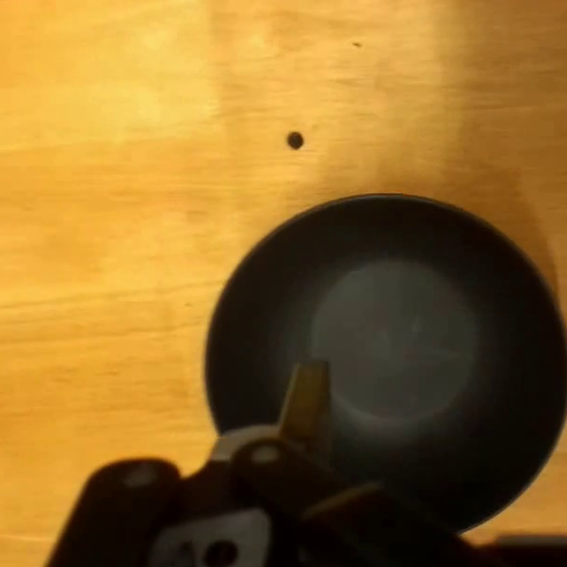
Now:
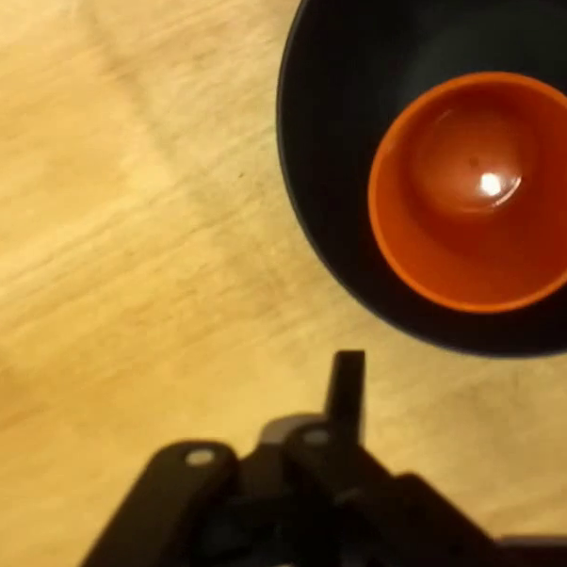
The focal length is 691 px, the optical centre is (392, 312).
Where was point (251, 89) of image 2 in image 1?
[221, 249]
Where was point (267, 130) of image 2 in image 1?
[220, 281]
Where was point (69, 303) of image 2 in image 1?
[13, 344]
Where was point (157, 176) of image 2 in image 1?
[125, 280]
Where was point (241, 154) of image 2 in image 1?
[193, 290]
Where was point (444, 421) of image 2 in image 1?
hidden
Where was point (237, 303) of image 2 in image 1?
[146, 396]
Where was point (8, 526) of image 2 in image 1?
out of view
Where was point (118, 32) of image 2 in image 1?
[139, 172]
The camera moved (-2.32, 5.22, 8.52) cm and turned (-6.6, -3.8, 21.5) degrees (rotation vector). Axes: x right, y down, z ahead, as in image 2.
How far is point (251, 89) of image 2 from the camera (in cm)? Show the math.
Match in image 1: (221, 249)
Lens distortion: small
With the camera's turn undone = (221, 249) rotated by (6.6, 3.8, -21.5) degrees = (240, 230)
Parallax in y = 230 - 89 = 141 px
Pixels from centre = 230 - 312 = -82 px
Depth = (focal length × move down - pixels from centre × move ahead) / parallax = (691 × 5.22 - (-82) × 8.52) / 141 = (3607.02 - (-698.64)) / 141 = 4305.66 / 141 = 30.5 cm
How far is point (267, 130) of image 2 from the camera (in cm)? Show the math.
Match in image 1: (220, 281)
Lens distortion: small
With the camera's turn undone = (220, 281) rotated by (6.6, 3.8, -21.5) degrees = (252, 260)
Parallax in y = 260 - 130 = 130 px
Pixels from centre = 260 - 312 = -52 px
Depth = (focal length × move down - pixels from centre × move ahead) / parallax = (691 × 5.22 - (-52) × 8.52) / 130 = (3607.02 - (-443.04)) / 130 = 4050.06 / 130 = 31.2 cm
